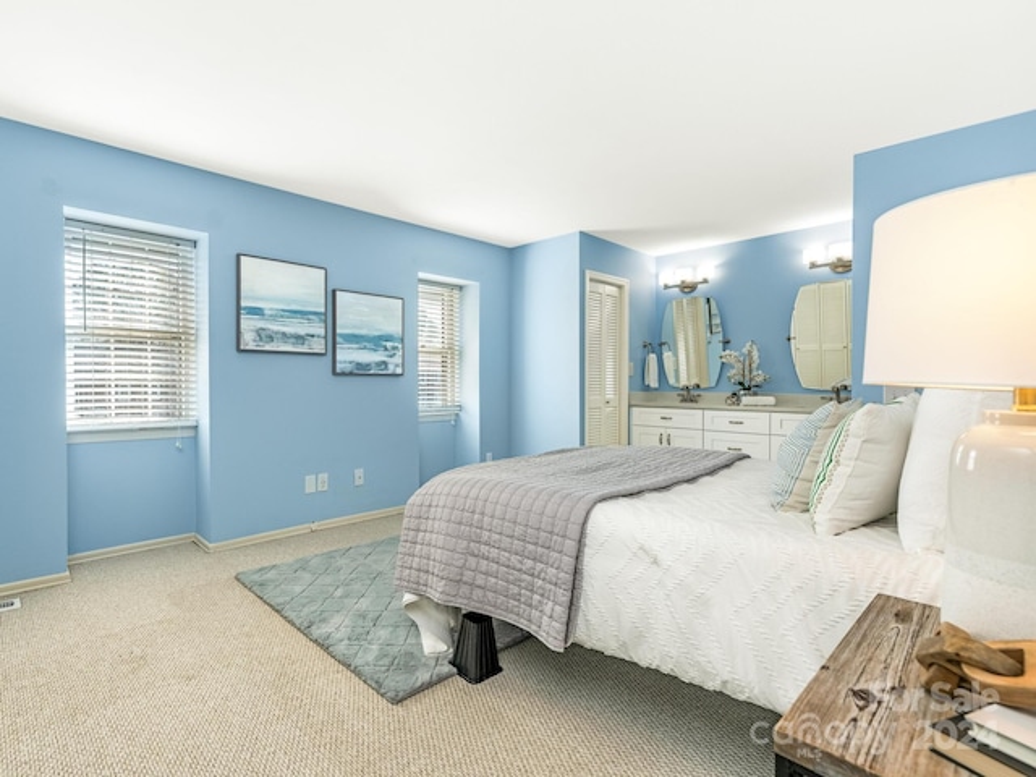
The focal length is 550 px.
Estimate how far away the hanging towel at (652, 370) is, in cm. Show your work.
Edges: (650, 351), (651, 388)
True size ≈ 37.8 cm
Apparent size = √((651 − 650)² + (388 − 351)²) = 37 px
Distance = focal length × true size / apparent size = 550 × 37.8 / 37 = 561.9 cm
